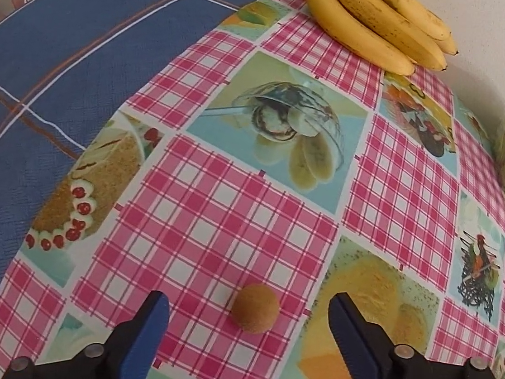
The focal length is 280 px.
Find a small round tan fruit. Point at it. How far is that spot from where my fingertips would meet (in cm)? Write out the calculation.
Where the fingertips would meet: at (246, 293), depth: about 13.1 cm
Small round tan fruit: at (255, 309), depth: about 13.3 cm
Forward = object depth - fingertip depth = 13.3 - 13.1 = 0.2 cm
Right of the fingertips: about 0.5 cm
Down from the fingertips: about 0.9 cm
Total distance = sqrt(forward^2 + right^2 + down^2) = sqrt(0.2^2 + 0.5^2 + 0.9^2) = 1.0 cm
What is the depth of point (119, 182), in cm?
15.7
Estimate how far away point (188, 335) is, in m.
0.140
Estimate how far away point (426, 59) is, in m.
0.223
